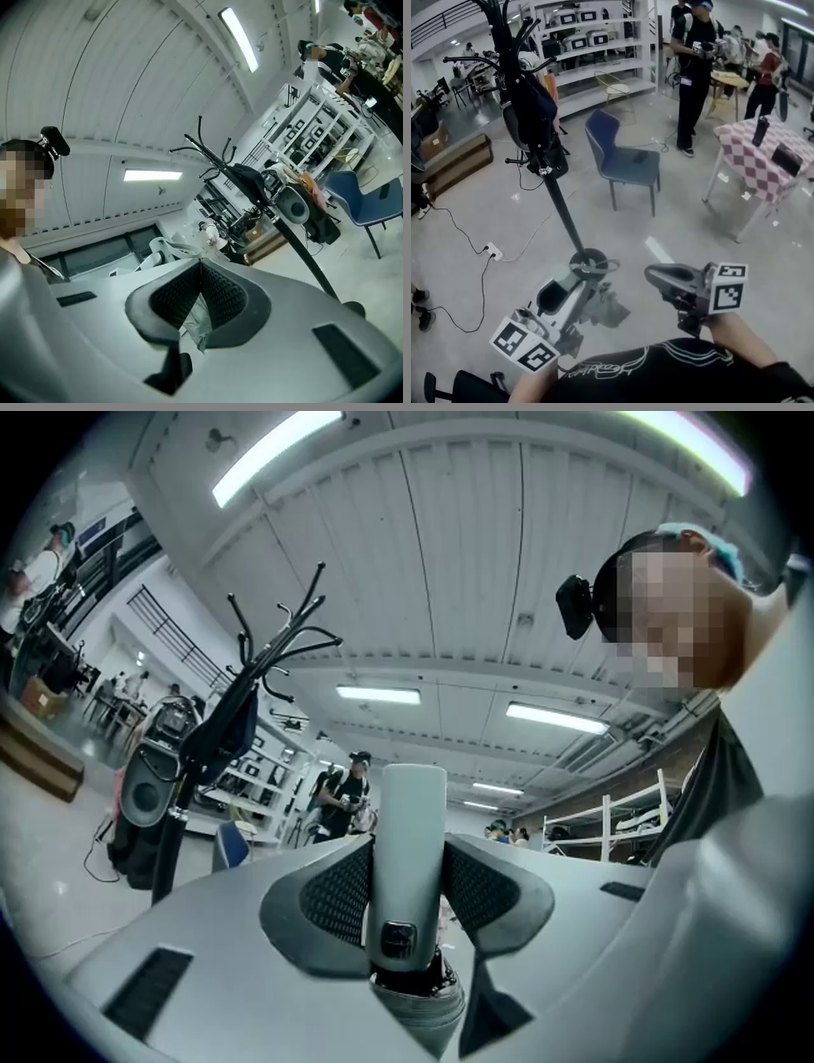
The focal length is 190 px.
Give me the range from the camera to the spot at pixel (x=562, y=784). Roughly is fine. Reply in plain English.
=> Somewhere near 12 feet.
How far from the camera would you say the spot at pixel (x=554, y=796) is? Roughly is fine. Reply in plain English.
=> 13 feet.
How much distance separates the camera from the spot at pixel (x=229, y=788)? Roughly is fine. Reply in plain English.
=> 8 feet, roughly.
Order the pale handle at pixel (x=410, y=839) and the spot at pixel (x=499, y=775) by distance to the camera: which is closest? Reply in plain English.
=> The pale handle at pixel (x=410, y=839).
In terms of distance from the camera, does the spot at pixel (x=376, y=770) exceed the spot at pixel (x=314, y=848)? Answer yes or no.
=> yes
